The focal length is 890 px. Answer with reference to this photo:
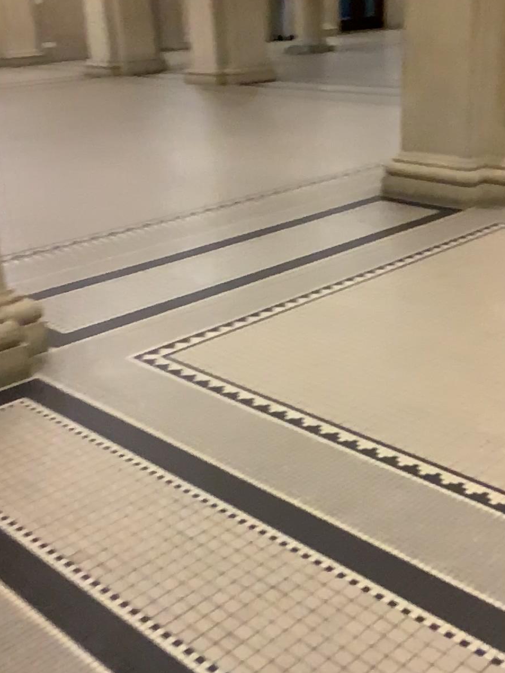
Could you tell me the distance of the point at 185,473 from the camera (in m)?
2.67

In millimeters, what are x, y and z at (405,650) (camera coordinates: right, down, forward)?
(330, 681, 1905)

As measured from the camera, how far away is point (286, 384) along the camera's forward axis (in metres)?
3.21

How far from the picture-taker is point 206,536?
2359mm

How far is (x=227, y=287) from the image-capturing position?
4260 mm

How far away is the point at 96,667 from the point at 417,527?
0.90 meters

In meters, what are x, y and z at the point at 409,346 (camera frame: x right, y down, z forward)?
(0.62, 0.04, 3.48)

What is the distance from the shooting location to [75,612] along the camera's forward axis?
6.86ft

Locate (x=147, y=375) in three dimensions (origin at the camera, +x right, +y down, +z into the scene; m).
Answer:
(-0.39, 0.15, 3.35)

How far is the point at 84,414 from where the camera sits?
3078mm

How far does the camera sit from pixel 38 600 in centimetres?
214

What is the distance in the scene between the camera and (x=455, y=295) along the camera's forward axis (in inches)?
158

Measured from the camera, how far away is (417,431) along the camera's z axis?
2.83 metres
